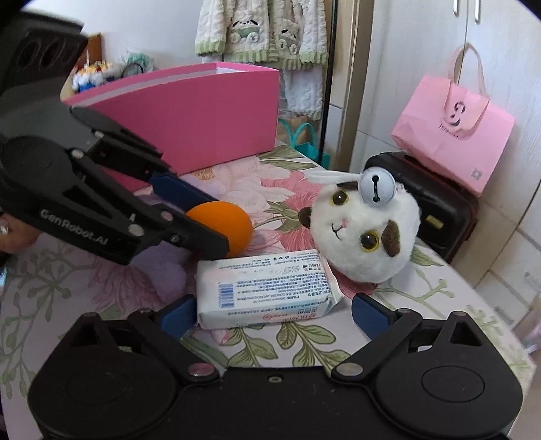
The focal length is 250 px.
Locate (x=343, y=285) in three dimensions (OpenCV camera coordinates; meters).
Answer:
(0.048, 0.031, 0.170)

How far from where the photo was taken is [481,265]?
2.113ft

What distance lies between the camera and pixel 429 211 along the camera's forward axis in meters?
0.56

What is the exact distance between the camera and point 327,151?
119.0 centimetres

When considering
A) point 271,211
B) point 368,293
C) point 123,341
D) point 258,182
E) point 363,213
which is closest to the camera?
point 123,341

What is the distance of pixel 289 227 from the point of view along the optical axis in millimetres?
213

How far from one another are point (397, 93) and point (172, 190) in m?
0.84

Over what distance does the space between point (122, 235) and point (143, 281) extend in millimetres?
86

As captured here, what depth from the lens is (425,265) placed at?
0.616 ft

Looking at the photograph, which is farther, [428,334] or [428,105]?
[428,105]

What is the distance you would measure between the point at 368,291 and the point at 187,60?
5.286 ft

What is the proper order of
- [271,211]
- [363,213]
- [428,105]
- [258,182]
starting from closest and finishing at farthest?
1. [363,213]
2. [271,211]
3. [258,182]
4. [428,105]

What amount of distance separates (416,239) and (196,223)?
19.4 cm

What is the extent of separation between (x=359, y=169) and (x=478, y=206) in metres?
0.51

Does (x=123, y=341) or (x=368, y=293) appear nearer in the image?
(x=123, y=341)

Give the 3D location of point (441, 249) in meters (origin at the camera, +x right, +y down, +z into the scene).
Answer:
(0.439, 0.024, 0.559)

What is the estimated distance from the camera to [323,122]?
2.503ft

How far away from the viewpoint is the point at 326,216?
0.473 feet

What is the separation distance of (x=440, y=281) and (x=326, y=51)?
105.3cm

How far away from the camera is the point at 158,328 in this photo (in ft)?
0.25

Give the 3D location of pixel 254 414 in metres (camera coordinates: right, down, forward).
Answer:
(-0.004, 0.036, 0.043)

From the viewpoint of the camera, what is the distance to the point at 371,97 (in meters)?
0.77

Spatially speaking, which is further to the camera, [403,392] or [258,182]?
[258,182]
